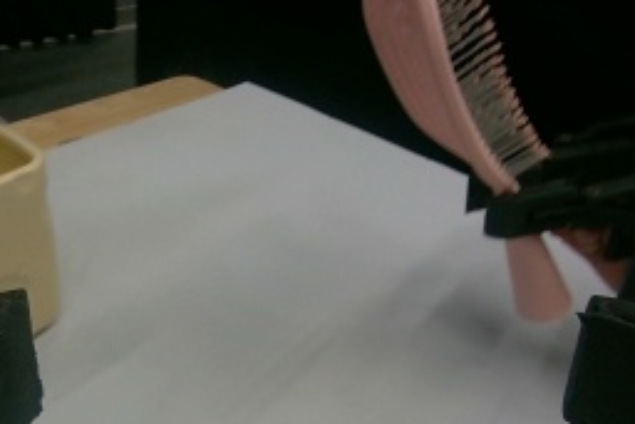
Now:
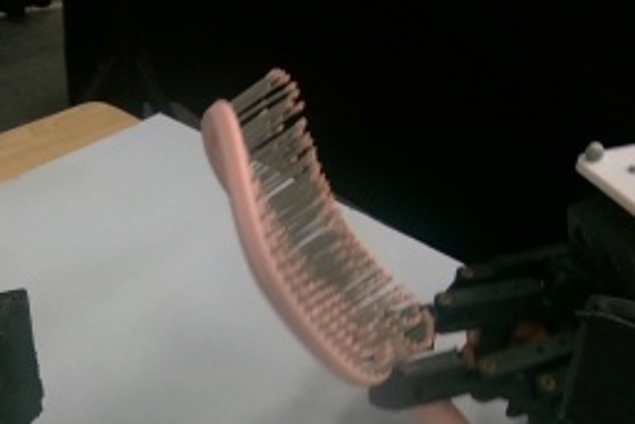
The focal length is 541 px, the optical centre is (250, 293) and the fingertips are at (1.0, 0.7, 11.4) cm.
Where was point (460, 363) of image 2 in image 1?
[568, 190]
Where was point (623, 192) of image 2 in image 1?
out of view
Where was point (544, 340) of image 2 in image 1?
out of view
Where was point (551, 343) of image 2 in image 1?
out of view
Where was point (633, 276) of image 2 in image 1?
out of view
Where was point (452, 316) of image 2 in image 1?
[556, 166]
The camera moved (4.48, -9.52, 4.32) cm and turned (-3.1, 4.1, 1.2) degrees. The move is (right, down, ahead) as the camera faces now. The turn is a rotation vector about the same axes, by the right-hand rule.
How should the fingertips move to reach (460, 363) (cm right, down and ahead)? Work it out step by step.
Match in image 1: (568, 190)
Lens distortion: small
Without the rotation = (568, 190) rotated by (3.1, -4.1, -1.2) degrees = (519, 158)
Disparity in y = 158 − 363 = -205 px
Pixels from centre = 158 − 293 = -135 px
Depth = (focal length × move down − pixels from centre × move ahead) ÷ disparity = (541 × (-9.52) − (-135) × 4.32) ÷ (-205) = (-5150.32 − (-583.2)) ÷ (-205) = -4567.12 ÷ (-205) = 22.3 cm
Right of the camera = (x − centre x) × depth ÷ focal length = (460 − 250) × 22.3 ÷ 541 = 8.7 cm
Down from the camera = (y − centre y) × depth ÷ focal length = (363 − 293) × 22.3 ÷ 541 = 2.9 cm
Offset = (right, down, depth) − fingertips = (8.7, 2.9, 22.3) − (1.0, 0.7, 11.4) = (7.7, 2.2, 10.9) cm
Would the fingertips close on that exact spot? no
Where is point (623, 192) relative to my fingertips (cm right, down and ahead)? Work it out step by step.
Match in image 1: out of view, so can't triangulate
Depth ≈ 20.1 cm
Right of the camera = (x − centre x) × depth ÷ focal length = (623 − 250) × 20.1 ÷ 541 = 13.9 cm
Down from the camera = (y − centre y) × depth ÷ focal length = (192 − 293) × 20.1 ÷ 541 = -3.8 cm
Offset = (right, down, depth) − fingertips = (13.9, -3.8, 20.1) − (1.0, 0.7, 11.4) = (12.9, -4.5, 8.7) cm
Would the fingertips close on that exact spot? no
